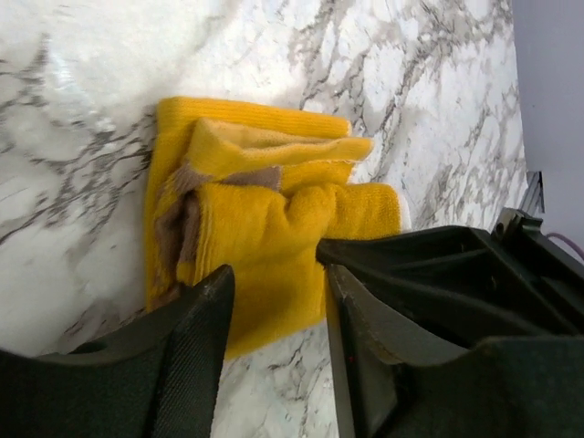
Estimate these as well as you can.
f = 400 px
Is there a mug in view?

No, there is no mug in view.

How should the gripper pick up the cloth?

Pinch a raised fold gently between the fingers and lift slowly.

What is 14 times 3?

14 times 3 is 42.

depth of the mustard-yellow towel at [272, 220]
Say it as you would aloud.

seven inches

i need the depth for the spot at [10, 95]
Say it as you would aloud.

five inches

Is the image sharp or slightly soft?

Slightly soft.

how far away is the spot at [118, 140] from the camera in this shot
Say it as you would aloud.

six inches

